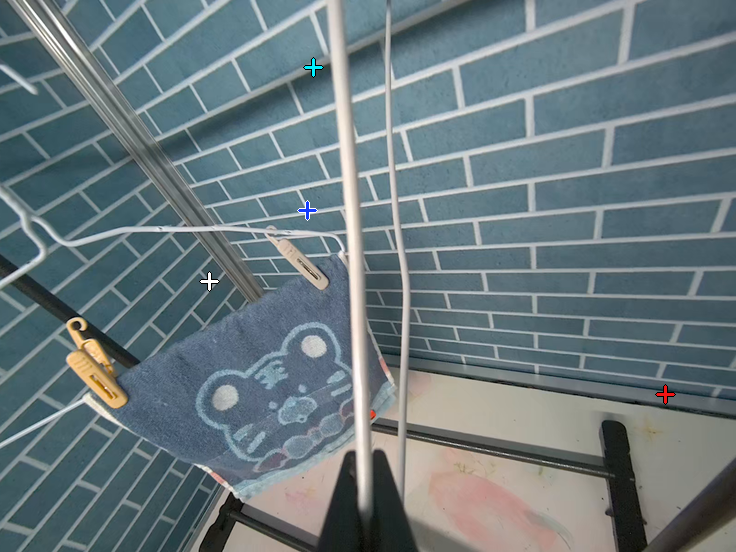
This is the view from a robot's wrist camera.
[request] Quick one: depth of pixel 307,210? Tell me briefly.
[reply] I'd say 19.5 inches.
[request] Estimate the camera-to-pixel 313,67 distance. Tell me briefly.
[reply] It's 13.7 inches away.
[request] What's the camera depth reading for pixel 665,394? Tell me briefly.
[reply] It's about 17.9 inches away.
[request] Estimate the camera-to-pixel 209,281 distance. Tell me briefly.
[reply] It's 24.3 inches away.
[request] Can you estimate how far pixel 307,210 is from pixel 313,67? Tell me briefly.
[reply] That's roughly 7.6 inches.
